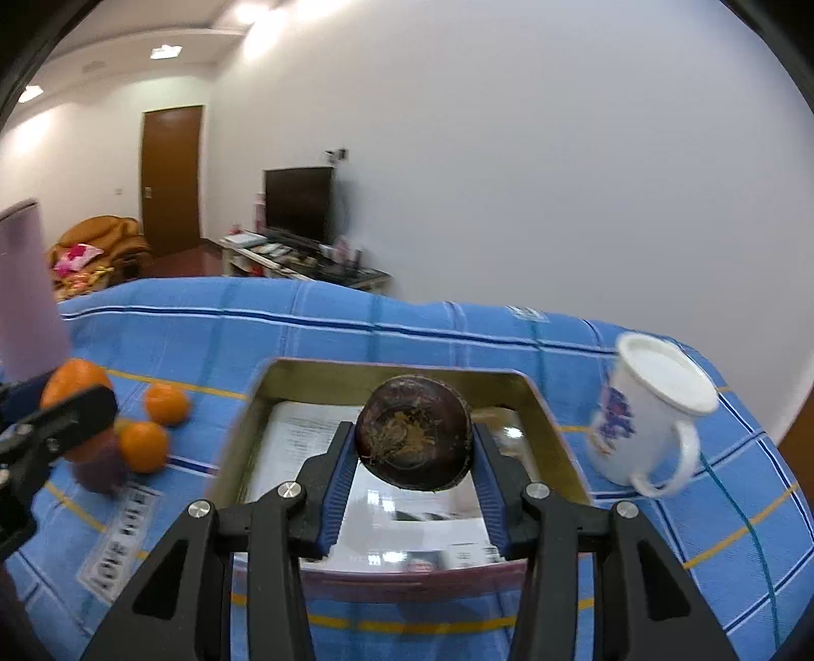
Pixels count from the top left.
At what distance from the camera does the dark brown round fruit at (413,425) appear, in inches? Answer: 4.2 inches
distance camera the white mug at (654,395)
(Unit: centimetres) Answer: 15.6 centimetres
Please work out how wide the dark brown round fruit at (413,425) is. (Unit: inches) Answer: 1.6 inches
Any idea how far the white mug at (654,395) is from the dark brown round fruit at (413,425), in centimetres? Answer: 16.5 centimetres
